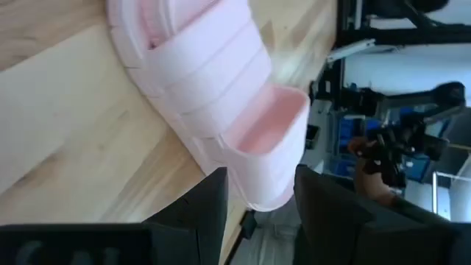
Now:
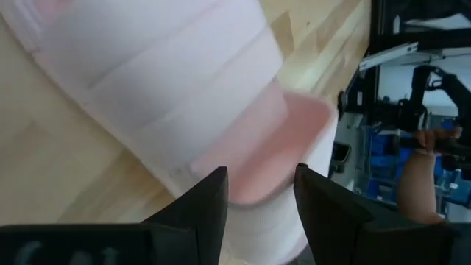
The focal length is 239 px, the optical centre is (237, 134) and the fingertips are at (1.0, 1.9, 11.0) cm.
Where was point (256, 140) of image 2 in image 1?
[255, 119]
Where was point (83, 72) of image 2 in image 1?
[163, 79]
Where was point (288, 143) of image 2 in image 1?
[276, 121]
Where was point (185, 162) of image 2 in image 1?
[217, 133]
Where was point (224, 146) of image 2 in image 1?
[238, 123]
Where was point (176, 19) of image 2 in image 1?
[216, 47]
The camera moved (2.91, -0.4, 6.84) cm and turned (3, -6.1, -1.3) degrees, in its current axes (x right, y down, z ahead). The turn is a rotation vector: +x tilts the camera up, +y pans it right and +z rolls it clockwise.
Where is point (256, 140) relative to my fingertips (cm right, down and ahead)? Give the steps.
Same point in image 1: (255, 119)
Lens distortion: small
Corrected for the turn = (255, 119) rotated by (-3, 6.1, 1.3) degrees = (281, 132)
Parallax in x = 281 - 256 = 25 px
Pixels from centre = 281 - 237 = 44 px
Depth = (focal length * move right - pixels from centre * move ahead) / parallax = (239 * 2.91 - 44 * 6.84) / 25 = (695.49 - 300.96) / 25 = 394.53 / 25 = 15.8 cm
Right of the camera = (x - centre x) * depth / focal length = (256 - 237) * 15.8 / 239 = 1.3 cm
Down from the camera = (y - centre y) * depth / focal length = (140 - 134) * 15.8 / 239 = 0.4 cm
Offset = (right, down, depth) - fingertips = (1.3, 0.4, 15.8) - (1.0, 1.9, 11.0) = (0.3, -1.5, 4.8) cm
Between the fingers? no
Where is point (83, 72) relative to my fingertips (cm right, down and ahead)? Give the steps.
Same point in image 1: (163, 79)
Lens distortion: small
Corrected for the turn = (163, 79) rotated by (-3, 6.1, 1.3) degrees = (192, 92)
Parallax in x = 192 - 83 = 109 px
Pixels from centre = 192 - 237 = -45 px
Depth = (focal length * move right - pixels from centre * move ahead) / parallax = (239 * 2.91 - (-45) * 6.84) / 109 = (695.49 - (-307.8)) / 109 = 1003.29 / 109 = 9.2 cm
Right of the camera = (x - centre x) * depth / focal length = (83 - 237) * 9.2 / 239 = -5.9 cm
Down from the camera = (y - centre y) * depth / focal length = (72 - 134) * 9.2 / 239 = -2.4 cm
Offset = (right, down, depth) - fingertips = (-5.9, -2.4, 9.2) - (1.0, 1.9, 11.0) = (-6.9, -4.3, -1.8) cm
Between the fingers? no
